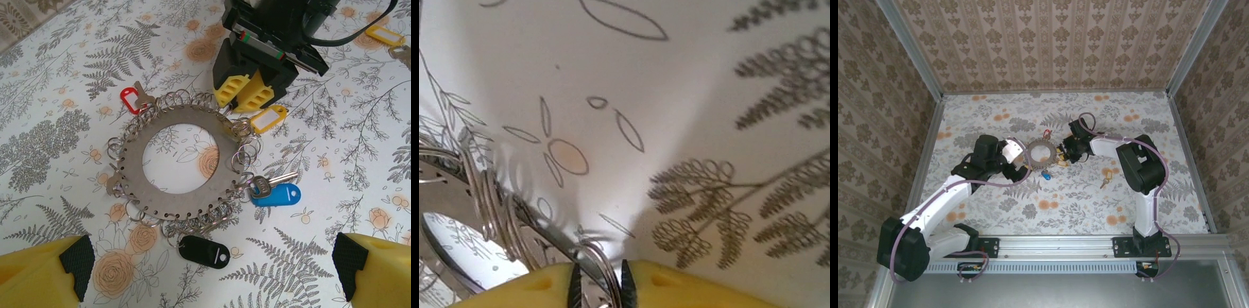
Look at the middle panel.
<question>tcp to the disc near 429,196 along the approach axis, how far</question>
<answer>The forward distance from the fingertips along the approach axis to the disc near 429,196 is 4.2 centimetres.</answer>
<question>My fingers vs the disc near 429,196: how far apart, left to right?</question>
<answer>Taken left-right from the claw, the disc near 429,196 is located 5.5 centimetres left.</answer>
